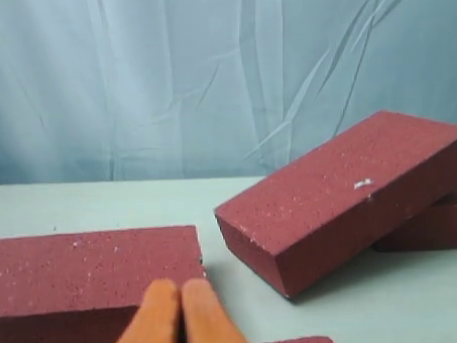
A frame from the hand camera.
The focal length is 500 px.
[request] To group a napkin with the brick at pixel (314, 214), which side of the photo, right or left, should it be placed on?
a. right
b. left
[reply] a
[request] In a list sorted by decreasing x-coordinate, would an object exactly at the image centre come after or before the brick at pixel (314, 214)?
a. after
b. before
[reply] a
